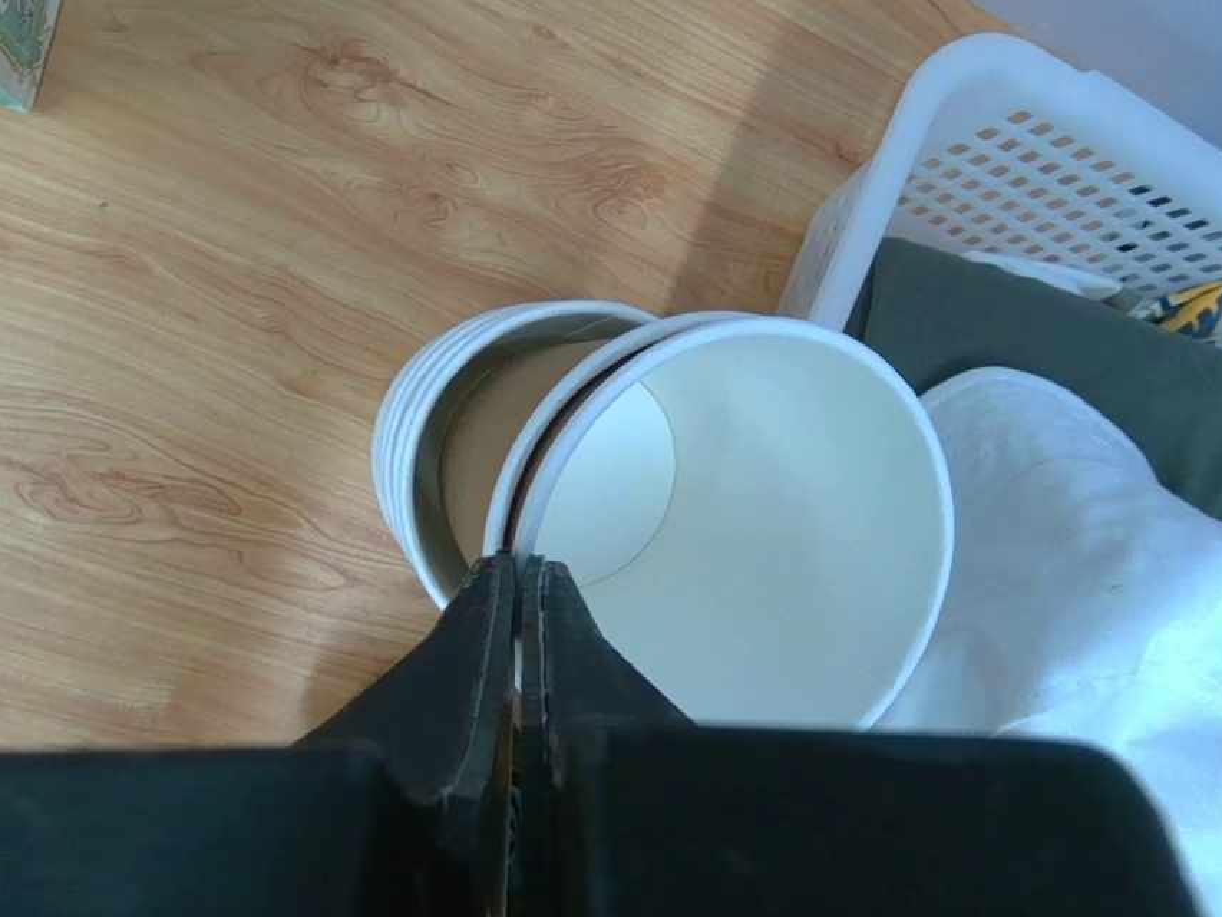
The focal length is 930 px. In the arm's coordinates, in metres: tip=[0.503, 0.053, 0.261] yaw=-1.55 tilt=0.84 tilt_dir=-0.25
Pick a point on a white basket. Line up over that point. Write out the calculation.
White basket: at (1033, 167)
Where the gripper would land: (422, 510)
Offset right in the image: about 0.252 m
Offset up in the image: about 0.114 m
Image right, in the arm's axes = (cos(yaw), sin(yaw)) = (cos(-1.55), sin(-1.55)) = (0.021, -1.000)
Image up, in the arm's axes = (-sin(yaw), cos(yaw)) = (1.000, 0.021)
Move = offset right * image right + offset up * image up = 0.252 * (0.021, -1.000) + 0.114 * (1.000, 0.021) = (0.119, -0.250) m
Goal = tip + move = (0.503, 0.053) + (0.119, -0.250) = (0.622, -0.197) m
Length of the move = sqrt(0.119^2 + (-0.250)^2) = 0.277 m
Already lined up (within 0.02 m)? 0.277 >= 0.02, so no
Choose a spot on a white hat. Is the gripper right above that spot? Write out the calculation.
White hat: at (1140, 637)
Where the gripper would land: (422, 510)
Offset right in the image: about 0.182 m
Offset up in the image: about -0.037 m
Image right, in the arm's axes = (cos(yaw), sin(yaw)) = (cos(-1.55), sin(-1.55)) = (0.021, -1.000)
Image up, in the arm's axes = (-sin(yaw), cos(yaw)) = (1.000, 0.021)
Move = offset right * image right + offset up * image up = 0.182 * (0.021, -1.000) + (-0.037) * (1.000, 0.021) = (-0.033, -0.183) m
Goal = tip + move = (0.503, 0.053) + (-0.033, -0.183) = (0.470, -0.130) m
Length of the move = sqrt((-0.033)^2 + (-0.183)^2) = 0.186 m
Lined up (within 0.02 m)? 0.186 >= 0.02, so no
